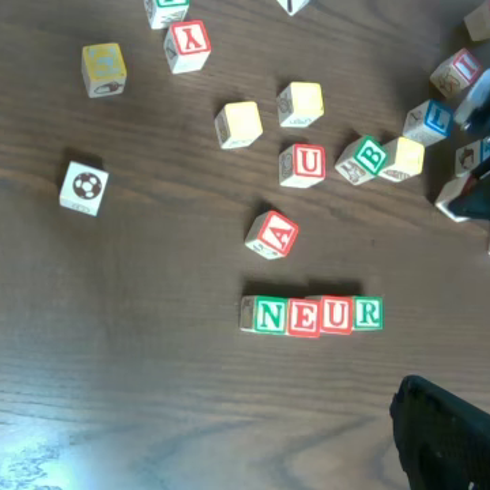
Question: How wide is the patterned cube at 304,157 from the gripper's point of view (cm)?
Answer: 3.9 cm.

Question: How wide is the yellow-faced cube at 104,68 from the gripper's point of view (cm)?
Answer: 3.3 cm.

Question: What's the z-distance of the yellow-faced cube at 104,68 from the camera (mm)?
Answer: 354 mm.

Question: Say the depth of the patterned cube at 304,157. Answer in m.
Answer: 0.387 m.

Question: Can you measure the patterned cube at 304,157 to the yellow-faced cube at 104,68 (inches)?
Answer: 7.3 in.

